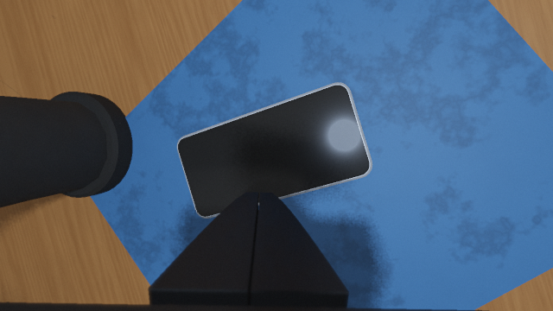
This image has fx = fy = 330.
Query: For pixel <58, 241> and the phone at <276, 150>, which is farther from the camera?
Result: That would be pixel <58, 241>.
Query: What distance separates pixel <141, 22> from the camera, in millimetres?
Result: Estimated at 272 millimetres.
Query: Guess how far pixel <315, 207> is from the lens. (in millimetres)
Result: It's roughly 244 millimetres from the lens.
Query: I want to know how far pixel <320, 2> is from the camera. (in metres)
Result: 0.232 metres or so.
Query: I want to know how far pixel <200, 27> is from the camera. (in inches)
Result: I'd estimate 10.2 inches.
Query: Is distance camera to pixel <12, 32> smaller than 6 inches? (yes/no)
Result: No
